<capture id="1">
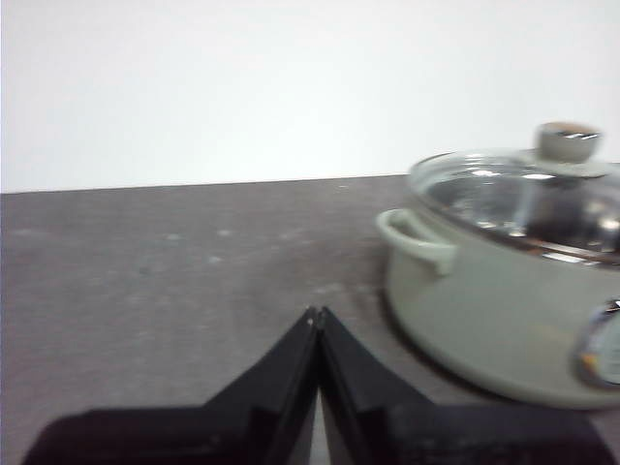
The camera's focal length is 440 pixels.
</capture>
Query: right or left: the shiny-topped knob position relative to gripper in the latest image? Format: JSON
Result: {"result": "right"}
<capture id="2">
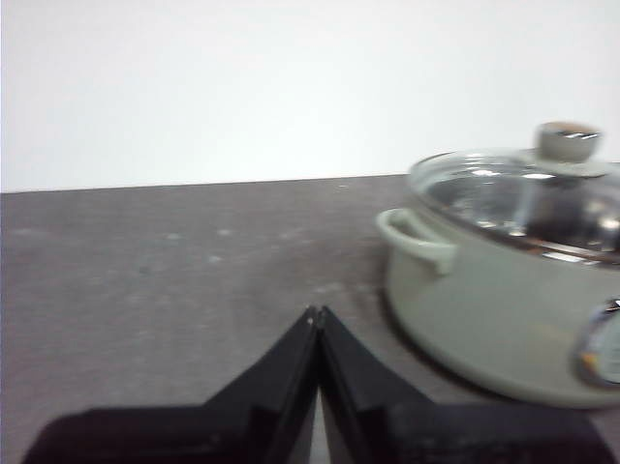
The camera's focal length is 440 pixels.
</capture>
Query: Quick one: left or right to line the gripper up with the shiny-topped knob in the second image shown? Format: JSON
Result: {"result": "right"}
